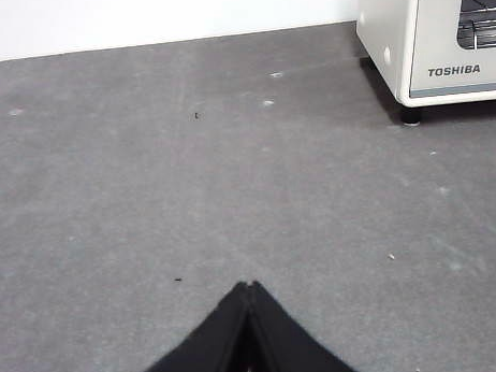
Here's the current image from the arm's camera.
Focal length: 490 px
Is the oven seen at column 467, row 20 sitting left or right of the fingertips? right
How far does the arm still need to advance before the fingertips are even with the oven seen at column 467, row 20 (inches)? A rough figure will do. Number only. 12
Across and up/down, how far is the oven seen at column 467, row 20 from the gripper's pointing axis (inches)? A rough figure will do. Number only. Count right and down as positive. (7, -3)
